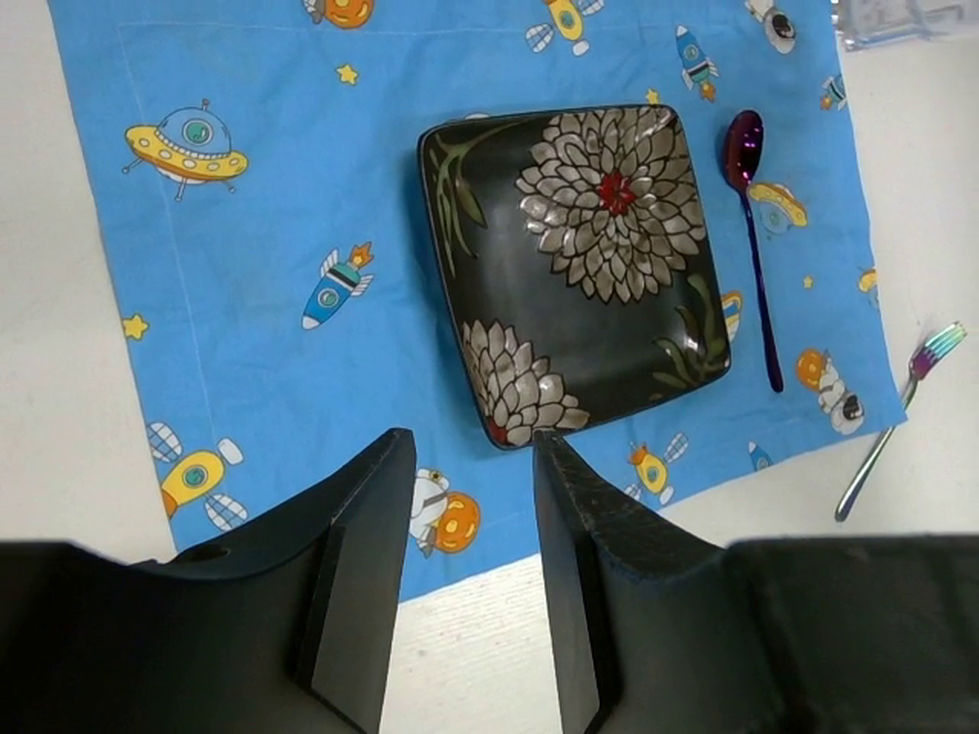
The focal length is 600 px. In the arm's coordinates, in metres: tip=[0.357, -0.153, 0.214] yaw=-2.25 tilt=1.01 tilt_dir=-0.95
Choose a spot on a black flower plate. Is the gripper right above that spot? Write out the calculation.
Black flower plate: pixel (569, 230)
Spot straight below the gripper: (348, 427)
Offset right in the picture ≈ 0.138 m
Offset up in the picture ≈ 0.124 m
Picture right, in the arm's axes = (cos(yaw), sin(yaw)) = (cos(-2.25), sin(-2.25)) = (-0.628, -0.778)
Picture up, in the arm's axes = (-sin(yaw), cos(yaw)) = (0.778, -0.628)
Move = offset right * picture right + offset up * picture up = 0.138 * (-0.628, -0.778) + 0.124 * (0.778, -0.628) = (0.010, -0.185) m
Target = tip + move = (0.357, -0.153) + (0.010, -0.185) = (0.367, -0.338) m
Distance to move = sqrt(0.010^2 + (-0.185)^2) = 0.185 m
Lined up (within 0.02 m)? 0.185 >= 0.02, so no
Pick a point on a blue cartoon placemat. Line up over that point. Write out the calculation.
Blue cartoon placemat: pixel (250, 129)
Spot straight below the gripper: (348, 427)
Offset right in the picture ≈ -0.053 m
Offset up in the picture ≈ 0.160 m
Picture right, in the arm's axes = (cos(yaw), sin(yaw)) = (cos(-2.25), sin(-2.25)) = (-0.628, -0.778)
Picture up, in the arm's axes = (-sin(yaw), cos(yaw)) = (0.778, -0.628)
Move = offset right * picture right + offset up * picture up = -0.053 * (-0.628, -0.778) + 0.160 * (0.778, -0.628) = (0.158, -0.059) m
Target = tip + move = (0.357, -0.153) + (0.158, -0.059) = (0.515, -0.212) m
Distance to move = sqrt(0.158^2 + (-0.059)^2) = 0.169 m
Already lined up (within 0.02 m)? 0.169 >= 0.02, so no
